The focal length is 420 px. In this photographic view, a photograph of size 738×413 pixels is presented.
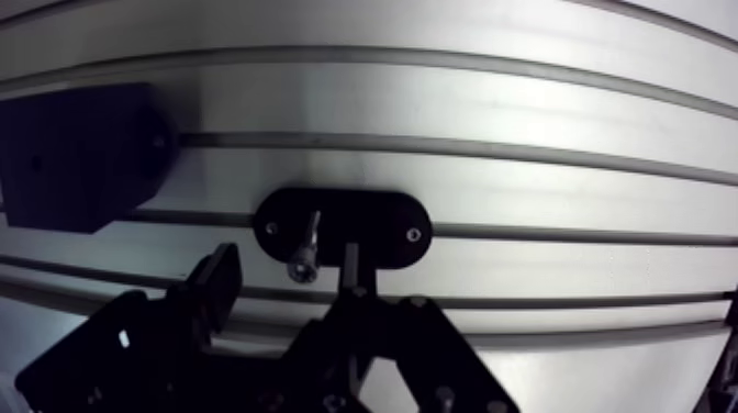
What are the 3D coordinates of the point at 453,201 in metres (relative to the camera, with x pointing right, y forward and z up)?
(0.052, 0.244, 0.010)

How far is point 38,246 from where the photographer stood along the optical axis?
0.875 feet

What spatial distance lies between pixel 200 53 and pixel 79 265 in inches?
7.38

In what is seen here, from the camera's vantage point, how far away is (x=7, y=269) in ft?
0.910

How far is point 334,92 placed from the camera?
0.227 m

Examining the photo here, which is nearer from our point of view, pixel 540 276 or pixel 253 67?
pixel 253 67

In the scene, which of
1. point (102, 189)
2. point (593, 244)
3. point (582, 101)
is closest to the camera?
point (102, 189)

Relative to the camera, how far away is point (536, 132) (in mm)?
228

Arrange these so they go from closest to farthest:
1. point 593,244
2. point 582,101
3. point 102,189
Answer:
point 102,189, point 582,101, point 593,244

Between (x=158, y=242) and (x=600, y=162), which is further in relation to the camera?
(x=158, y=242)

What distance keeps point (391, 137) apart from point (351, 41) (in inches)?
2.35

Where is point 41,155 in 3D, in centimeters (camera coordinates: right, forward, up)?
(-16.9, 17.1, 3.3)

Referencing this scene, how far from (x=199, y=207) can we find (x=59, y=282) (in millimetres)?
162

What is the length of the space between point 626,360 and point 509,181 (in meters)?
0.178

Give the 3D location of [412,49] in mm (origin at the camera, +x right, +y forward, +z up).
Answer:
(27, 221, 94)

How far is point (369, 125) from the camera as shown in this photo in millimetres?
231

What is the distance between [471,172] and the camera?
0.238 meters

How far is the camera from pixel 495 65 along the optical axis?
0.732 ft

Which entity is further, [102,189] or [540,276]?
[540,276]

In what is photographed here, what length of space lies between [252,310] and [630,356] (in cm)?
28.5

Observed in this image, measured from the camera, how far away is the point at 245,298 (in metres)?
0.273

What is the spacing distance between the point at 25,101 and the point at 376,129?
0.198 metres

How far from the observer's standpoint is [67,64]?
221 mm
